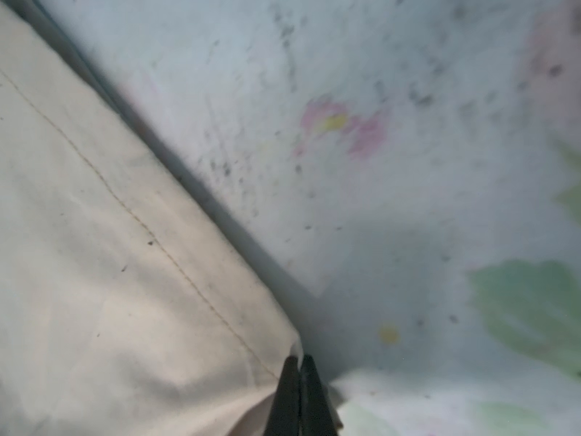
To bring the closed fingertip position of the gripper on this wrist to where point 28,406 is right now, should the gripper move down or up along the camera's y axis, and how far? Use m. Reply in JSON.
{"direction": "down", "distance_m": 0.058}

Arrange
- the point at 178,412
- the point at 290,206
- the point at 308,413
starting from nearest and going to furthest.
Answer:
the point at 308,413 < the point at 290,206 < the point at 178,412

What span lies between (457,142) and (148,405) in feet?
0.530

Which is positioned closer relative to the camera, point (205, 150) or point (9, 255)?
point (205, 150)

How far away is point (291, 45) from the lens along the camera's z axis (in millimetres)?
79

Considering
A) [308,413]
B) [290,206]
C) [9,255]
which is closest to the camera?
[308,413]

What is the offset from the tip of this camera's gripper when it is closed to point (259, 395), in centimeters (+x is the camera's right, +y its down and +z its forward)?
(-1.4, 1.9, 1.2)

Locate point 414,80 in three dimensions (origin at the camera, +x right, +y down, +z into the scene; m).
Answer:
(0.035, -0.036, 0.070)

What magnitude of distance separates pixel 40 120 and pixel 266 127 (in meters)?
0.105

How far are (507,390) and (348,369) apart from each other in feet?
0.167

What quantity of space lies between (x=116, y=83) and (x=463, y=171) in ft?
0.422

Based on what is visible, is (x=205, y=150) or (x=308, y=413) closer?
(x=308, y=413)

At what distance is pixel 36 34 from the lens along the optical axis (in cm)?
10.6

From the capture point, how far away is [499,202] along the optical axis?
2.70 inches

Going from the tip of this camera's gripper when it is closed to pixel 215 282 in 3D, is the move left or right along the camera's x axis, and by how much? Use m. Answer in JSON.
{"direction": "left", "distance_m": 0.032}

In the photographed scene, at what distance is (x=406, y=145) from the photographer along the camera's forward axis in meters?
0.074

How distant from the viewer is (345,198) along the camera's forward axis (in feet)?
0.270

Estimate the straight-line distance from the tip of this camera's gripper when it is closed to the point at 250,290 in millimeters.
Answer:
31

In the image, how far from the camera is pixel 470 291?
75 millimetres

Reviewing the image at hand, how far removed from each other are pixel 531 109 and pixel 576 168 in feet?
0.059

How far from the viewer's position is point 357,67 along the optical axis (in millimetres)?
74

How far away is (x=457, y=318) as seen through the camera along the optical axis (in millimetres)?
77

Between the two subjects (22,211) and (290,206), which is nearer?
(290,206)

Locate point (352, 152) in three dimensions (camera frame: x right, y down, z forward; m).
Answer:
(0.020, -0.019, 0.079)

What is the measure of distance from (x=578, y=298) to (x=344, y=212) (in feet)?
0.225

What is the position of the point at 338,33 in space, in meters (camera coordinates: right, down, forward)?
(0.015, -0.051, 0.074)

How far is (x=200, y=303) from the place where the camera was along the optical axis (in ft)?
0.343
